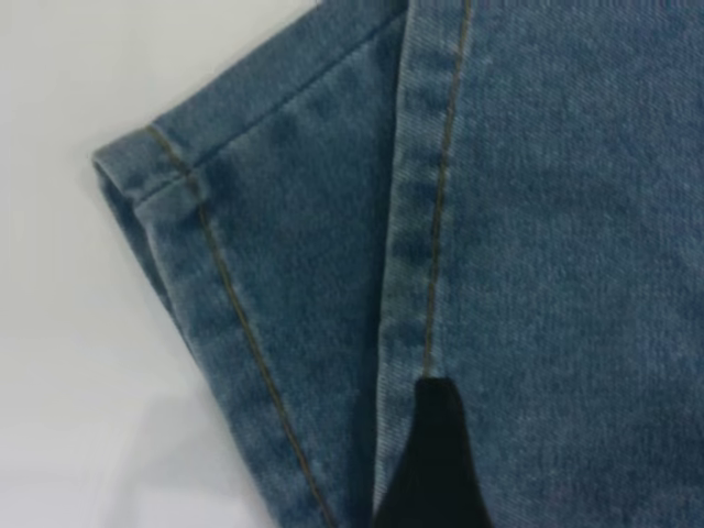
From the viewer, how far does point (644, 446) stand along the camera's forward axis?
19.4 cm

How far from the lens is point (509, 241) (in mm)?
198

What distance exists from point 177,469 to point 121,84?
0.113 metres

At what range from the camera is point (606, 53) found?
202mm

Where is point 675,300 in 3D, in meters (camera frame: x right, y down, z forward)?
(0.092, 0.008, 0.199)

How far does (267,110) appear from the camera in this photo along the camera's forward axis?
0.194 m

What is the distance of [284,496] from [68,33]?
14.8 cm

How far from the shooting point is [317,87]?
19.6 cm

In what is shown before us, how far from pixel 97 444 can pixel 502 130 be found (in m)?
0.149

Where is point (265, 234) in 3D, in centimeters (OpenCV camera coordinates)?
(-2.7, -1.1, 19.4)

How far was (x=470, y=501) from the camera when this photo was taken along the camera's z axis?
86 mm

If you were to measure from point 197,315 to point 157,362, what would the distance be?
0.77 inches

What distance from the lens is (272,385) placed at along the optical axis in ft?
0.634

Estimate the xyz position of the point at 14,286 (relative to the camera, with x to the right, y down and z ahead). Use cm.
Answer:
(-9.9, 0.4, 19.5)

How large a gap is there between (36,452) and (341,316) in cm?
9.5

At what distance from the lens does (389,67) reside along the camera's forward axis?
0.199m

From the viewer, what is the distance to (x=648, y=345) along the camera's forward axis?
197 millimetres

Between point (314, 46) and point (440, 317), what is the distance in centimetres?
8.7
